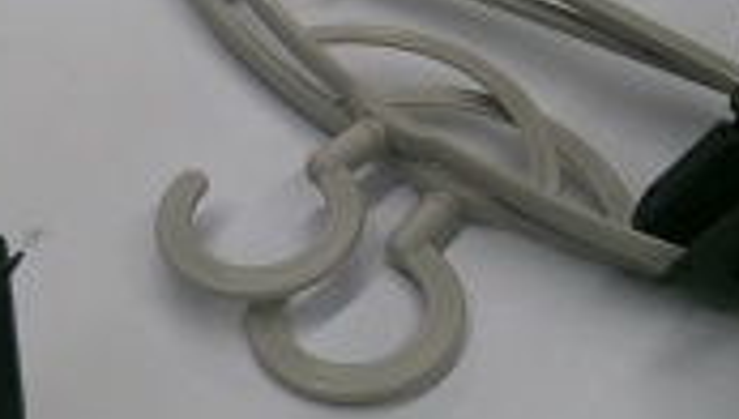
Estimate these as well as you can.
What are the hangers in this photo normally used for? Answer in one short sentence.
They are normally used for hanging up clothes.
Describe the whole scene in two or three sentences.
Beige-grey plastic hangers lie on a pale, whitish surface, with two curved hooks pointing toward the lower left. The hanger bodies overlap, with curved strips arching behind the hooks. Dark parts show at the right and left edges of the slightly blurry picture.
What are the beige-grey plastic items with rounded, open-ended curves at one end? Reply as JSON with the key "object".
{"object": "hangers"}
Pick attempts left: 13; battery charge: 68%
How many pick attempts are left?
13 pick attempts
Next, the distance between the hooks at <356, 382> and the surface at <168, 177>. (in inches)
4.3
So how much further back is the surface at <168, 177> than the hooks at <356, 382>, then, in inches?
2.5
